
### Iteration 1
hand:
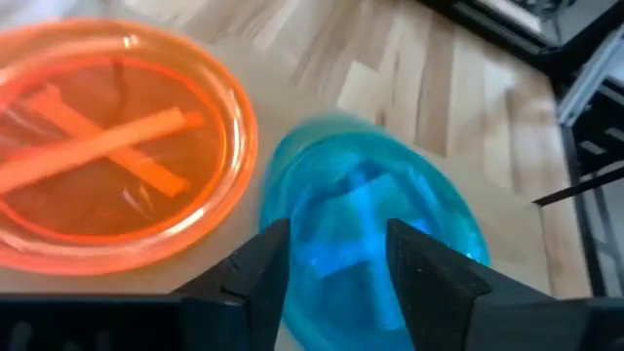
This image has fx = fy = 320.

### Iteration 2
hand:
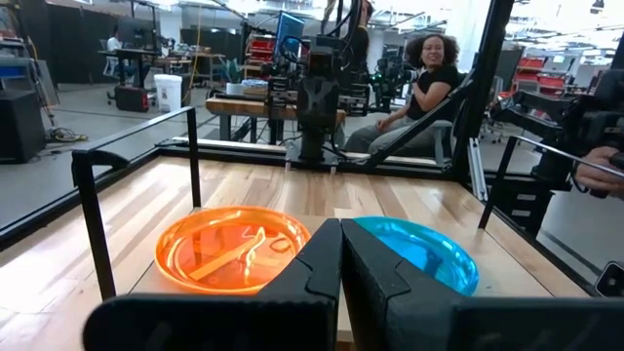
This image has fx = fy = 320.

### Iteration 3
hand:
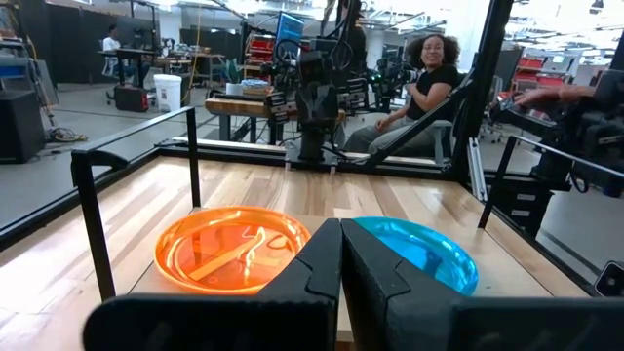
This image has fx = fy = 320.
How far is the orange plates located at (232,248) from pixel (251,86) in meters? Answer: 1.759 meters
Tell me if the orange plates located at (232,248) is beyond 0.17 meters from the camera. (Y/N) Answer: Y
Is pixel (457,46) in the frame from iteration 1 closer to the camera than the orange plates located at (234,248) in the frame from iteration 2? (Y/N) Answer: N
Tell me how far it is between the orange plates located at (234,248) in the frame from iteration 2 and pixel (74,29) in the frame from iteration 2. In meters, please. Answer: 5.680 meters
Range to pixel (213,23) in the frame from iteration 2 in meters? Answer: 4.330 meters
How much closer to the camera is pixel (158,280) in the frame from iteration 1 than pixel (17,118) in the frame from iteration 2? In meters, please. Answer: 2.480 meters
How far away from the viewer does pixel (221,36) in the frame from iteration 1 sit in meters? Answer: 0.314 meters
